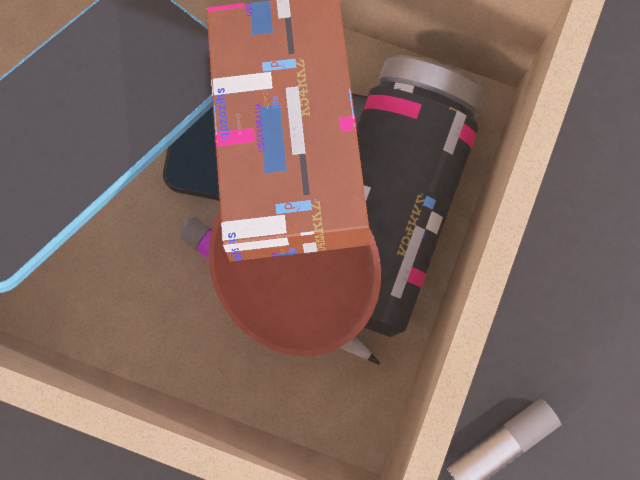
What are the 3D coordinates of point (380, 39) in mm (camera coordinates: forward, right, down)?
(599, 35, -117)

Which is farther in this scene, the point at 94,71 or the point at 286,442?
the point at 286,442

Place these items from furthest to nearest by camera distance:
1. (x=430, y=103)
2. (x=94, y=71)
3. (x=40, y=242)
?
(x=430, y=103), (x=94, y=71), (x=40, y=242)

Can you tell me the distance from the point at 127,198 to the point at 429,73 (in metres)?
0.191

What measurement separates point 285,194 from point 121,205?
192mm

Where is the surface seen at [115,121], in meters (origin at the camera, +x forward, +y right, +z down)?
(0.461, -0.092, -0.053)

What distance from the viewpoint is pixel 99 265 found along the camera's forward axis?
589 millimetres

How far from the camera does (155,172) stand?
59.5 cm

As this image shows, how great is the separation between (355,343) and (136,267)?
133 millimetres

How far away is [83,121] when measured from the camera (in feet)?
1.506

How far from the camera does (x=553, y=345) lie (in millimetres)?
578

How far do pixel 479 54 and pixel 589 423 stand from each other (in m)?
0.214

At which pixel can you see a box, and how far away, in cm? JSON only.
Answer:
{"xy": [285, 129], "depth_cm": 44.0}

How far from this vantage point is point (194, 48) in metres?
0.481

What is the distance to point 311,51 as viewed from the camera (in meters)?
0.454

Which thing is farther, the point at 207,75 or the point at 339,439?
the point at 339,439

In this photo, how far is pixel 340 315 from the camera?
510 millimetres

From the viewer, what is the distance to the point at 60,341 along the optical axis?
0.584 m
